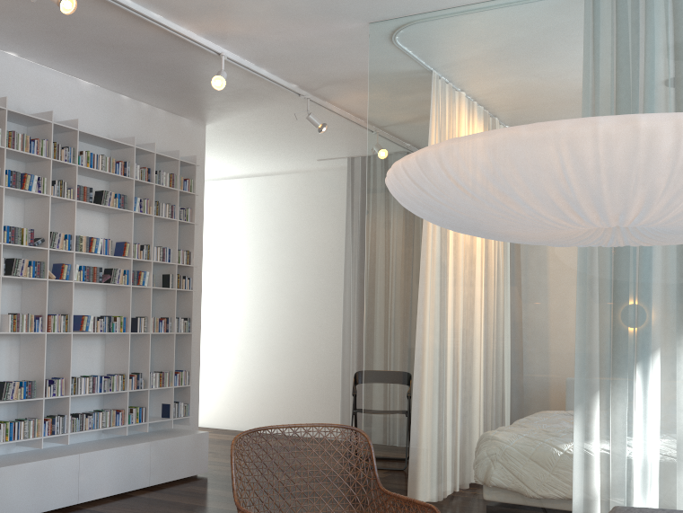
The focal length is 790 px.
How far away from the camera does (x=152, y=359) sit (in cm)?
596

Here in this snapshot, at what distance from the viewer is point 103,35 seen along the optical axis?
462cm

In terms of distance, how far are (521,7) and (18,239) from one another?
311 cm

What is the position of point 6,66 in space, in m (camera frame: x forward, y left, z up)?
(4.94, 2.06, 1.17)

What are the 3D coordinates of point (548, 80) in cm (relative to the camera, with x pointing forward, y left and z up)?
(386, -100, 84)

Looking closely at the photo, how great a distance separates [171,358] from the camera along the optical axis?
587cm

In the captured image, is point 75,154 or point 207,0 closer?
point 207,0

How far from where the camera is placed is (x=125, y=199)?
5499 millimetres

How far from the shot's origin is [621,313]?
3.60m

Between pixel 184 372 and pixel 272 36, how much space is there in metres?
2.66

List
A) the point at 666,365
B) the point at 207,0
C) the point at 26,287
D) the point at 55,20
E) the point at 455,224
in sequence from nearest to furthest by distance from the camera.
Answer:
1. the point at 455,224
2. the point at 666,365
3. the point at 207,0
4. the point at 55,20
5. the point at 26,287

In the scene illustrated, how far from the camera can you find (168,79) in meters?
5.42

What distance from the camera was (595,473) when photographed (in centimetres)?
359

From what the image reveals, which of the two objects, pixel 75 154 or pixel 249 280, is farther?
pixel 249 280

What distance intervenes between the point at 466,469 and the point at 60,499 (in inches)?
98.2

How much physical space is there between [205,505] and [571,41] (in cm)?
343

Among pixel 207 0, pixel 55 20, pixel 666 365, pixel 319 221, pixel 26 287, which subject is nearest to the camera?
pixel 666 365

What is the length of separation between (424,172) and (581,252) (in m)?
1.73

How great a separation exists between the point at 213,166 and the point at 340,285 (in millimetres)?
1833

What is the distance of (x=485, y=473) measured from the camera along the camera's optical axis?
383cm

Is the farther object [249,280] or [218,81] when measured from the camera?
[249,280]

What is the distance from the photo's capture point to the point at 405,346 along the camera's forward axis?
4.10 meters

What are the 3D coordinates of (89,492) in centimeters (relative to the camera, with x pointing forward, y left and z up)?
(492, 158, -148)
